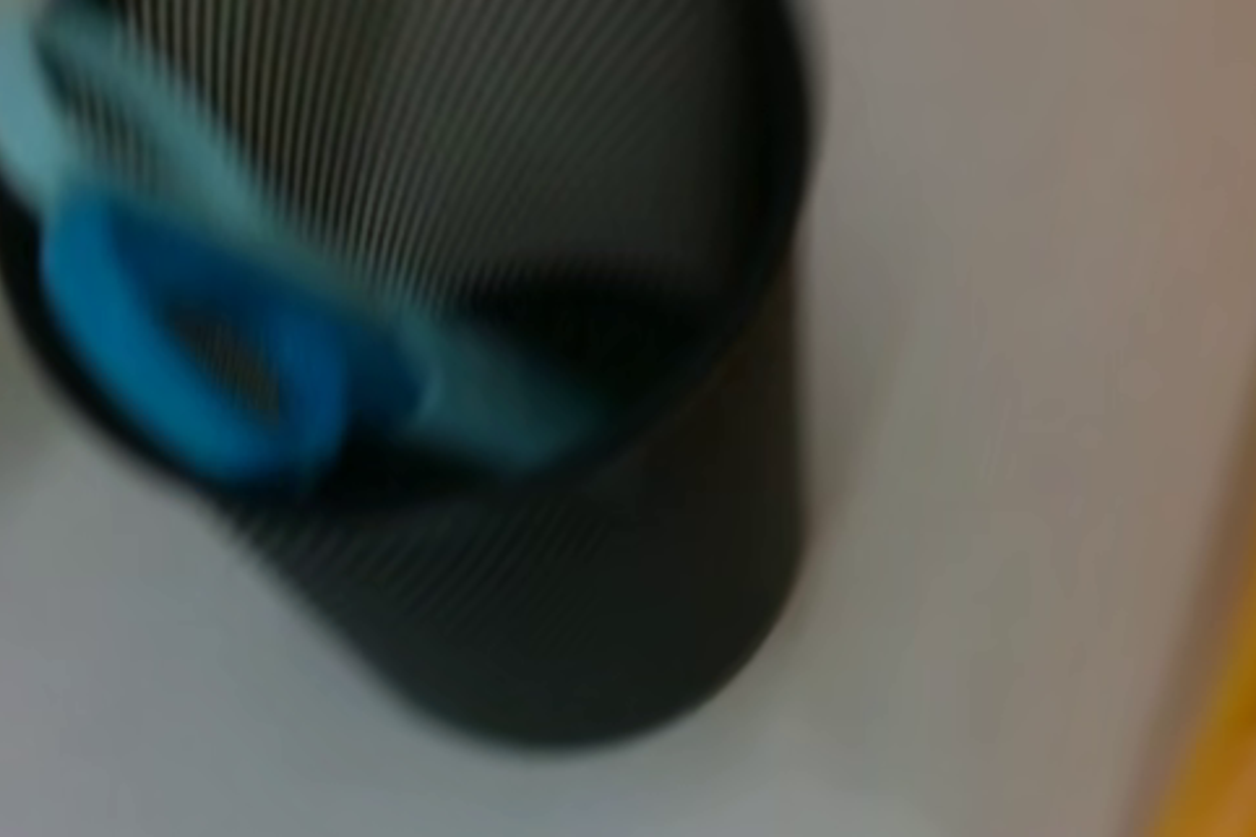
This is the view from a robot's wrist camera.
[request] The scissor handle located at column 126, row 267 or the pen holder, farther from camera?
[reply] the pen holder
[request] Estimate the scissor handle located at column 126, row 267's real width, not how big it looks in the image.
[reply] 3.3 cm
